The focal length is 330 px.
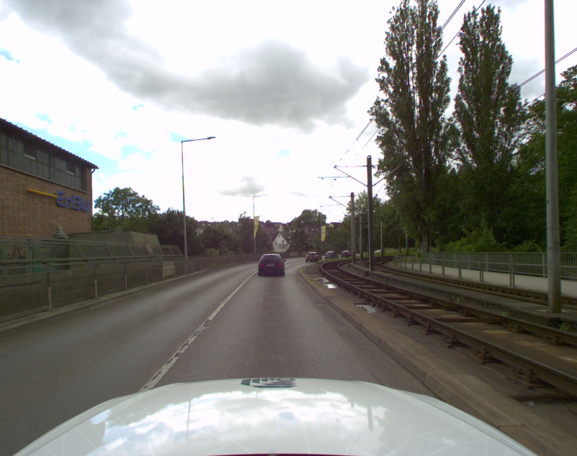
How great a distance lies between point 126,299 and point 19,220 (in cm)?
1343

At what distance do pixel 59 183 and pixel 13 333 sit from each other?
21.1 metres

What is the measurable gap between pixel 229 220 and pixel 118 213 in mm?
20871

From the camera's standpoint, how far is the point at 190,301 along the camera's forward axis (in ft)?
33.8

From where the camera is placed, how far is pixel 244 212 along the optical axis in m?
64.6

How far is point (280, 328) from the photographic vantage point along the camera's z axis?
6635 millimetres

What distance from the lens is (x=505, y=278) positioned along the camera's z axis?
16.8 m

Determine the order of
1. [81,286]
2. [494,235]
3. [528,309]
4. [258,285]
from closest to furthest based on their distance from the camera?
[528,309], [81,286], [258,285], [494,235]

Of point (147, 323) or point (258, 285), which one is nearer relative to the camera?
point (147, 323)

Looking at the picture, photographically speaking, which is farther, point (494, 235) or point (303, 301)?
point (494, 235)

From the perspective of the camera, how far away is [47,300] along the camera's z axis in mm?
7289

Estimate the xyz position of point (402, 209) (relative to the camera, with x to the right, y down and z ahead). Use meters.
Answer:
(12.85, -1.95, 39.87)

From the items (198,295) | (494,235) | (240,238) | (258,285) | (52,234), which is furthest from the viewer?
(240,238)

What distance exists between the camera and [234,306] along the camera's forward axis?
9.48 metres

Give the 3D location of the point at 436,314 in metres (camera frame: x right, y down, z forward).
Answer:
(3.23, 1.90, 7.53)

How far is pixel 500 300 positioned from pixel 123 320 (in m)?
8.67

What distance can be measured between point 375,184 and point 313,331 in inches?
626

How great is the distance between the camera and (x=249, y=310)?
28.5 feet

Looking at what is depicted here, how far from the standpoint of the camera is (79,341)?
5.53 m

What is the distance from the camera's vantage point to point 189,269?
20.9 m

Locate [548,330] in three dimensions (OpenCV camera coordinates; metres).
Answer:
(4.03, 1.61, 5.46)

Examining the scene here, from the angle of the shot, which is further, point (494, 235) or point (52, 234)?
point (494, 235)

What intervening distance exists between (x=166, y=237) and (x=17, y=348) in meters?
44.6
